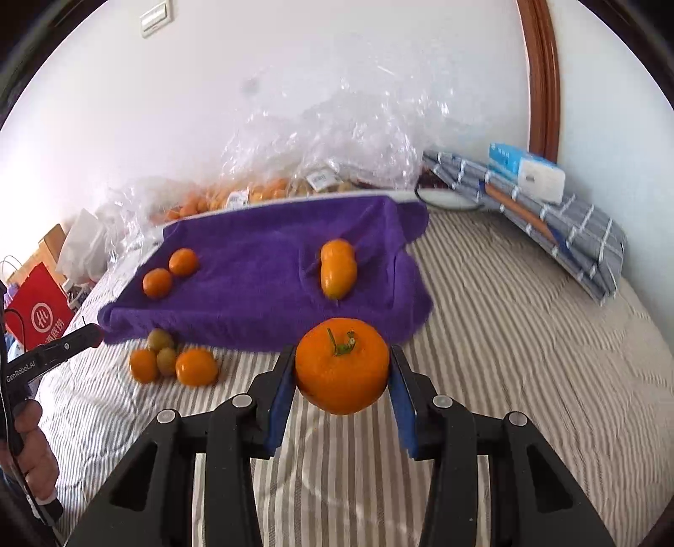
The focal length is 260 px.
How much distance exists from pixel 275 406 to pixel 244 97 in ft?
1.75

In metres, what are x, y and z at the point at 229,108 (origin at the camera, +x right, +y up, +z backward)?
(-0.222, 0.354, -0.389)

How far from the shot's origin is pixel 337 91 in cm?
36.7

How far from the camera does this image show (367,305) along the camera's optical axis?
0.21 metres

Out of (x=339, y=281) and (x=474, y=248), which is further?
(x=474, y=248)

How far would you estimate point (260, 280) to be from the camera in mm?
266

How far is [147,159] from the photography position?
0.43 m

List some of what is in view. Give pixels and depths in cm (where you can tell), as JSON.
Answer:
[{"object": "red bag", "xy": [38, 312]}, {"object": "striped bedcover", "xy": [506, 337], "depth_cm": 18.0}]

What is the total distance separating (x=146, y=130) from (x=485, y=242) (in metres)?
0.71

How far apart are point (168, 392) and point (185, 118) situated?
530mm

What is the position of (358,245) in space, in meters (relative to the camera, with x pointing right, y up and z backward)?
(0.018, 0.045, -0.284)

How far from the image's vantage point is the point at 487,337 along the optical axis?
0.18 metres

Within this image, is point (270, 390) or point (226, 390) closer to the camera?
point (270, 390)

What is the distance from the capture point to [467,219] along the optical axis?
0.33m

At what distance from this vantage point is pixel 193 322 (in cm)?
19.4

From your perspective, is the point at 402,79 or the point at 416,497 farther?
the point at 402,79

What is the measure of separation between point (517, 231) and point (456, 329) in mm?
212

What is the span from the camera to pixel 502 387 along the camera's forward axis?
15.0 centimetres
